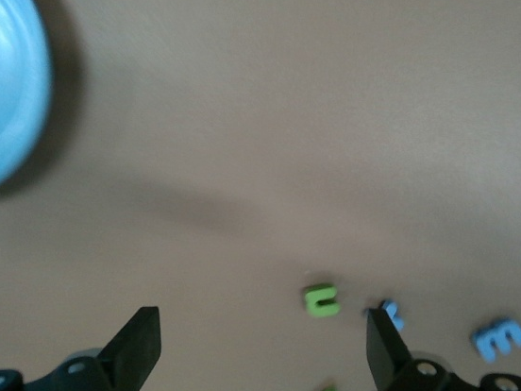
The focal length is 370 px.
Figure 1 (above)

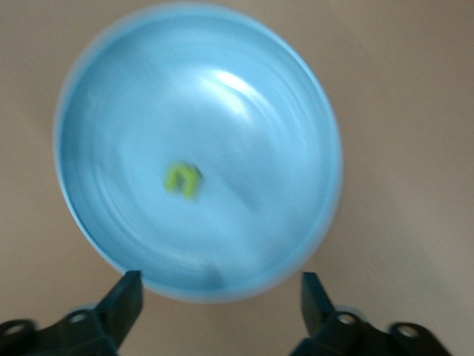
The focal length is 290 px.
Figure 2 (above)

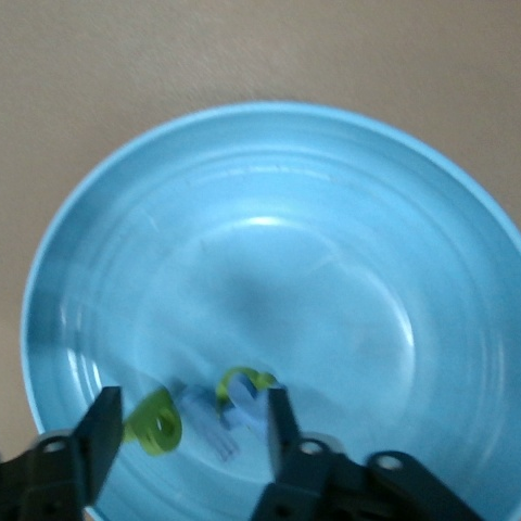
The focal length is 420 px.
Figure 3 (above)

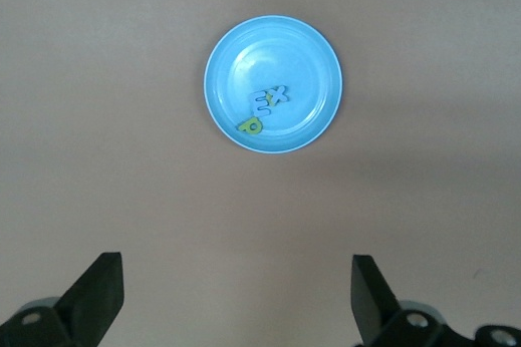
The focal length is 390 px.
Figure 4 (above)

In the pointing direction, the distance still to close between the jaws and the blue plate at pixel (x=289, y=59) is 42.5 centimetres.
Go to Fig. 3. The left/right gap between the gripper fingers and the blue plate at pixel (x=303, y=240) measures 4.3 centimetres to the right.
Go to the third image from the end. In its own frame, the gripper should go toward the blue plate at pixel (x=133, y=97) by 6.7 centimetres to the left and 11.9 centimetres up.
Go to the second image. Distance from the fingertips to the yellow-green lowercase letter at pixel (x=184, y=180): 8.8 centimetres.
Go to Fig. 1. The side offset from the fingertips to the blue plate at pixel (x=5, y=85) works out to 18.5 centimetres to the left.
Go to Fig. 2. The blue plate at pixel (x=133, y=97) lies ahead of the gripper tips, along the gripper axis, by 5.6 centimetres.
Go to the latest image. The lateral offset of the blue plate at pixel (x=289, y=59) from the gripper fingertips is 5.2 centimetres to the right.
